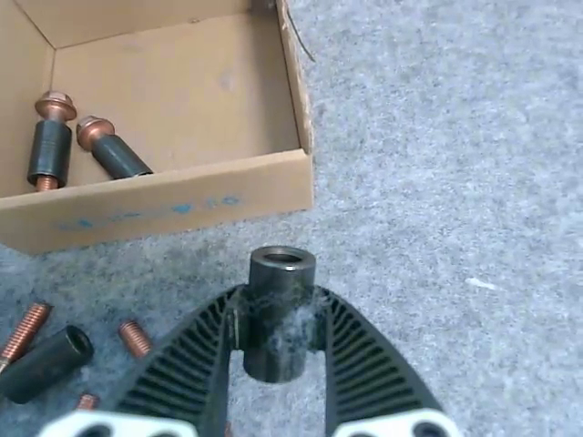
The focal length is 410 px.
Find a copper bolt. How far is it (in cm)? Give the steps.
Location: (92, 127)
Opposite edges: (77, 140), (106, 120)
Size in pixels = sqrt((106 - 77)**2 + (140 - 120)**2) = 35 px
True size ~ 1.9 cm
Distance = focal length * true size / size in pixels = 410 * 1.9 / 35 = 22.3 cm
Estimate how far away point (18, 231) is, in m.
0.187
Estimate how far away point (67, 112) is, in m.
0.235
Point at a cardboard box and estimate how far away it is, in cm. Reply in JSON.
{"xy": [195, 81], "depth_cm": 24.9}
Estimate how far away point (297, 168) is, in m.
0.172
